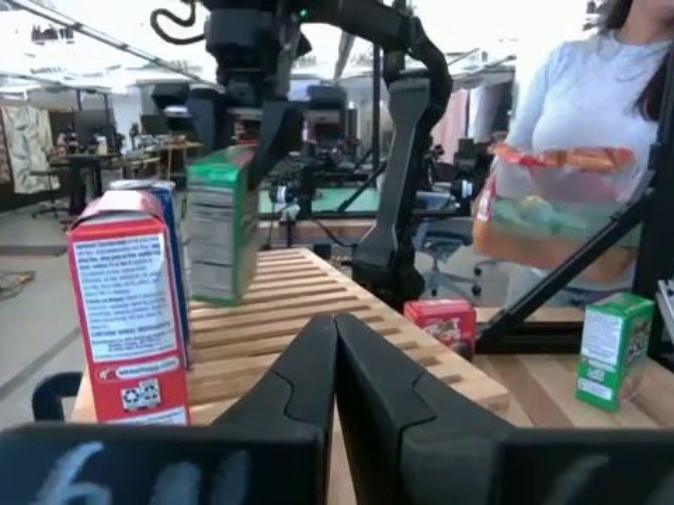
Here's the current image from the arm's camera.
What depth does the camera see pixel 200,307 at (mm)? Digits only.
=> 416
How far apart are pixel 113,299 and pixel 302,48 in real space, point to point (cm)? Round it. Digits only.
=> 40
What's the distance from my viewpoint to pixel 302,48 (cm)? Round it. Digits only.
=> 49
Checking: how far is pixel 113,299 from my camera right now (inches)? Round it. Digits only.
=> 7
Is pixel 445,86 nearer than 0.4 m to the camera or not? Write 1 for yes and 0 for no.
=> 0
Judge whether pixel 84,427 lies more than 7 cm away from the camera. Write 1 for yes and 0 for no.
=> 0
